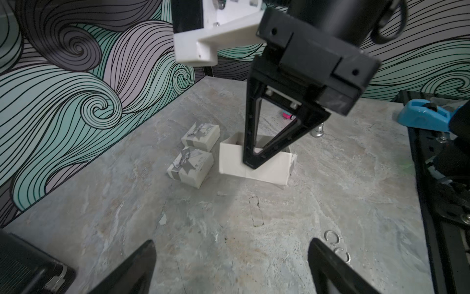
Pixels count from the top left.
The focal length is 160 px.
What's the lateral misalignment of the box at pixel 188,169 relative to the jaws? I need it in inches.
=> Roughly 3.6 inches left.
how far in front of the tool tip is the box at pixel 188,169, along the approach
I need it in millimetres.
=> Something like 234 millimetres.
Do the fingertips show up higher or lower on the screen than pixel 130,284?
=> The fingertips are higher in the photo.
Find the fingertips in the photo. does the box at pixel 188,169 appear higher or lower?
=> The box at pixel 188,169 is higher in the photo.
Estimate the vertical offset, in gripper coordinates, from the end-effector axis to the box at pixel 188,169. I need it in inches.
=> You'd move 4.2 inches down.
